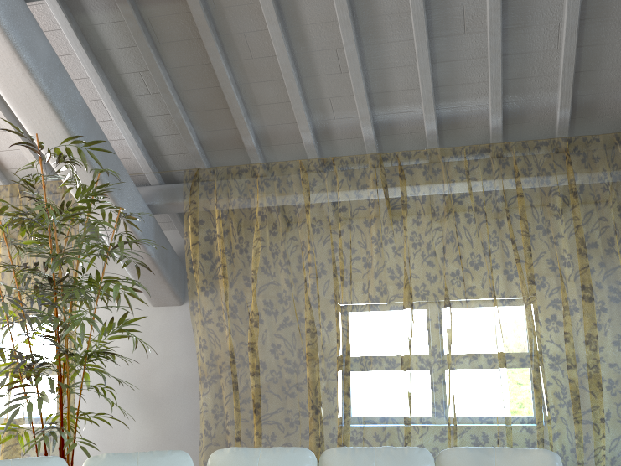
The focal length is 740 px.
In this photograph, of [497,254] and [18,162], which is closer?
[18,162]

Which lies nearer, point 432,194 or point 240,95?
point 240,95

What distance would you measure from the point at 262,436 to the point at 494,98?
24.8 feet

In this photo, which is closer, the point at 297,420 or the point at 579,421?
the point at 297,420

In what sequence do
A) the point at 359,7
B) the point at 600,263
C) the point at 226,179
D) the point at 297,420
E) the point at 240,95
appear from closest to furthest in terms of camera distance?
the point at 359,7 → the point at 240,95 → the point at 600,263 → the point at 297,420 → the point at 226,179

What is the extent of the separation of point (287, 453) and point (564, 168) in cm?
835

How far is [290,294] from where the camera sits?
1156 cm

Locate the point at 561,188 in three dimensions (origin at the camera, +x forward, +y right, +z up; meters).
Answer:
(10.59, 3.56, 0.63)

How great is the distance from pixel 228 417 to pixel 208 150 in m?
6.45

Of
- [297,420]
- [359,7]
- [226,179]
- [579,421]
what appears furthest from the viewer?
[579,421]

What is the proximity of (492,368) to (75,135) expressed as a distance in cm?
707

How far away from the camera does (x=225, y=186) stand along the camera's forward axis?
1212 centimetres

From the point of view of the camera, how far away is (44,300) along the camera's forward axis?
4007 mm

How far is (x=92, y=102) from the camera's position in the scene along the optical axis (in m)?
5.14

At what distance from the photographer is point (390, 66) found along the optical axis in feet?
15.4

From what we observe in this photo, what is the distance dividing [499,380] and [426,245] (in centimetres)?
216

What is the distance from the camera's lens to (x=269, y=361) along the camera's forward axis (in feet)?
37.2

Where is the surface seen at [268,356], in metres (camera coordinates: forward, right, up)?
(11.35, -0.64, -1.88)

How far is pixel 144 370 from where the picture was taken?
6.18 meters

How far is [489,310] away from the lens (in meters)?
10.5

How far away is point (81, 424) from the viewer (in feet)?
20.4

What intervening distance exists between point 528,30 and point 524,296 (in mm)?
10251

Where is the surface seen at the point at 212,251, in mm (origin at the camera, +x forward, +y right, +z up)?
(12327, -1629, -298)
